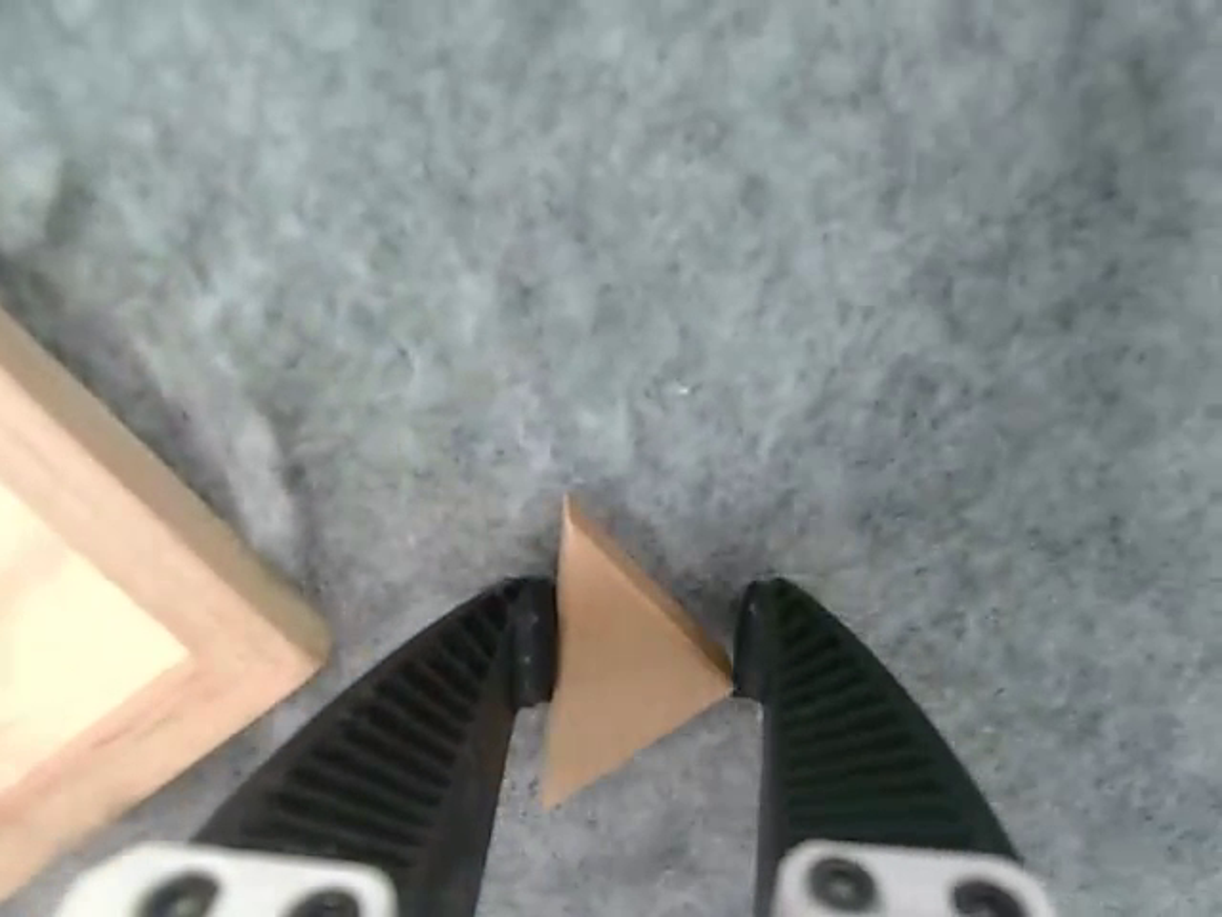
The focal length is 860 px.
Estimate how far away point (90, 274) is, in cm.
9.6
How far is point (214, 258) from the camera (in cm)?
9.7
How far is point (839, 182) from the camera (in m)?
0.10
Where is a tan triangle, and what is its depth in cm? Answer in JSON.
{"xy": [617, 667], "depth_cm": 11.3}
